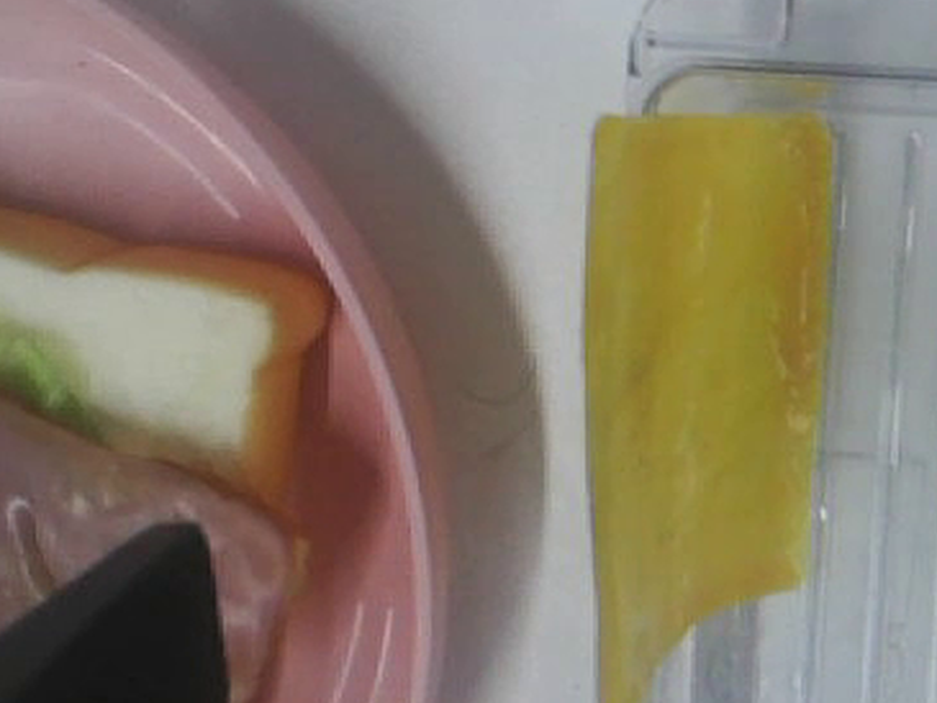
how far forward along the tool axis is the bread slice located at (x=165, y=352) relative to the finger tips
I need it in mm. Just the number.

91

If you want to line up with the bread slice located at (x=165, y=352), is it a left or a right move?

left

